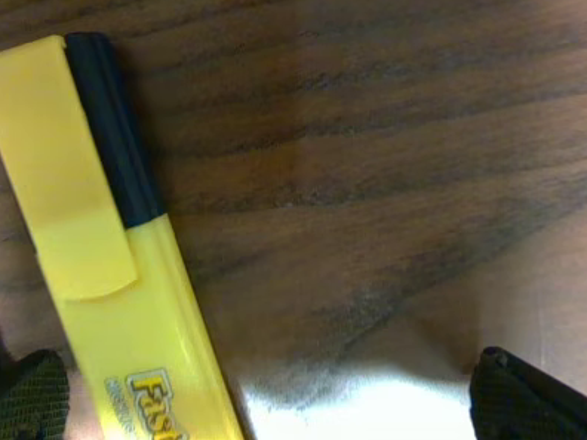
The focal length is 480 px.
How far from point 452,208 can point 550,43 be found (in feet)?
0.111

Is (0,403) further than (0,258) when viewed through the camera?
No

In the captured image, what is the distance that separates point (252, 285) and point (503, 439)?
0.053m

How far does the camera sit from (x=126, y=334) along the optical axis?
89mm

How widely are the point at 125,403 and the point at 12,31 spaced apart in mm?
75

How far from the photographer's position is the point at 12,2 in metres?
0.086

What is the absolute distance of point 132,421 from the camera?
94 mm

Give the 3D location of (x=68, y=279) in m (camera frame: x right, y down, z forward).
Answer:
(-0.040, 0.011, 0.084)

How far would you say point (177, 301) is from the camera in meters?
0.089

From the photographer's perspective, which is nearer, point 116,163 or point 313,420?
point 116,163

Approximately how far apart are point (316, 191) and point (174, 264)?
0.031m

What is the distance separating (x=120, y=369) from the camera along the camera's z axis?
91 millimetres

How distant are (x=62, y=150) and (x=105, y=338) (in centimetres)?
3.6

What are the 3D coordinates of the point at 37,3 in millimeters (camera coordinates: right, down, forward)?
(-48, -40, 86)

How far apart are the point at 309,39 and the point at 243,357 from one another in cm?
6.5

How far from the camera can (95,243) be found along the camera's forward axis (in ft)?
0.270

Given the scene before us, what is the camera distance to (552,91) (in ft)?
0.295

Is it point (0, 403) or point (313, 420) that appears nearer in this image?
point (0, 403)

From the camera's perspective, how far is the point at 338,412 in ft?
0.344

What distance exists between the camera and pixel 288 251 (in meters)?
0.097

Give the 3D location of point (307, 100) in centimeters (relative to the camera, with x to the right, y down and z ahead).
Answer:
(0.2, -2.3, 9.0)
